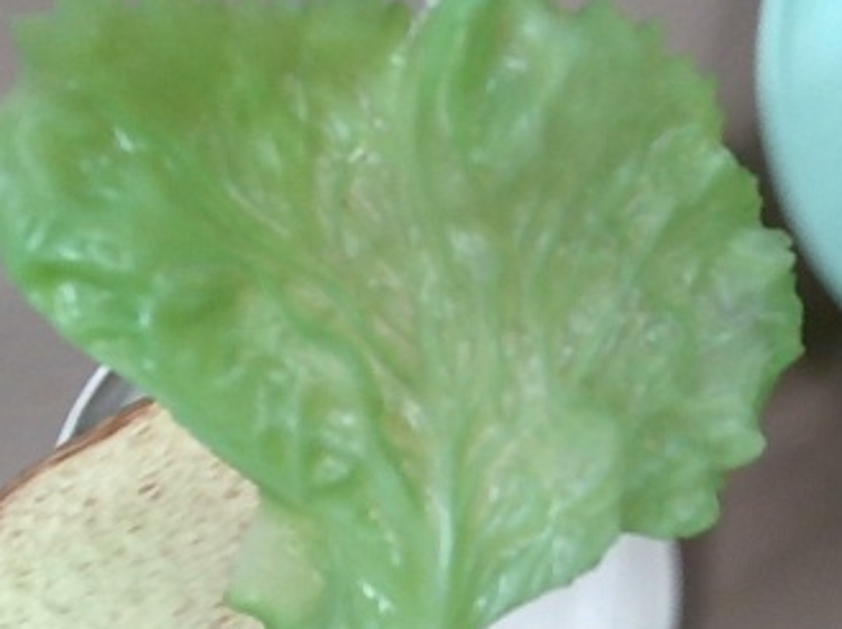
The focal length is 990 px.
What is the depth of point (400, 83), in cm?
12.4
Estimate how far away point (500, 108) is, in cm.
12.5
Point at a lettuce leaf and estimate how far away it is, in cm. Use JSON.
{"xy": [397, 354], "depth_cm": 12.5}
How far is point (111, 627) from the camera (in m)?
0.284
